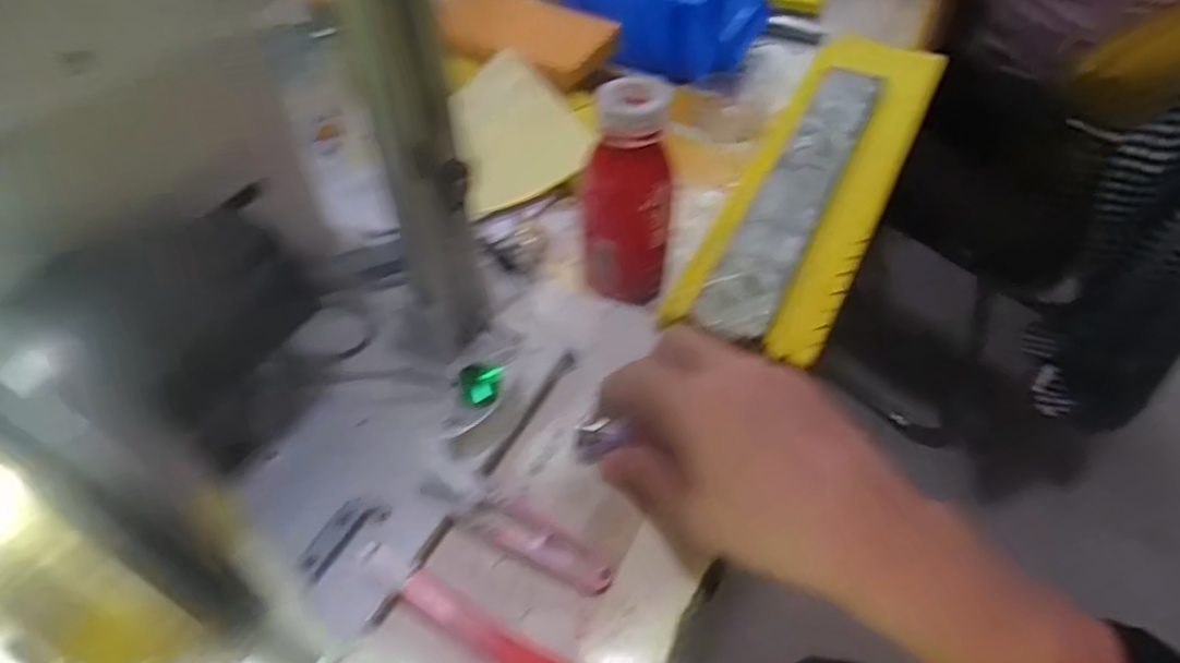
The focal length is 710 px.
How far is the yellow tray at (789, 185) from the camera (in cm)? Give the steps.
Endpoints: (867, 39), (734, 340)
Actual size ≈ 21.4 cm
Size in the image = √((867 − 734)² + (340 − 39)²) = 329 px
Depth = focal length × actual size ÷ size in the image = 710 × 21.4 ÷ 329 = 46.2 cm
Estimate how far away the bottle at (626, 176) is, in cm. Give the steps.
Endpoints: (626, 76), (626, 303)
Actual size ≈ 13.5 cm
Size in the image = 303 − 76 = 227 px
Depth = focal length × actual size ÷ size in the image = 710 × 13.5 ÷ 227 = 42.2 cm
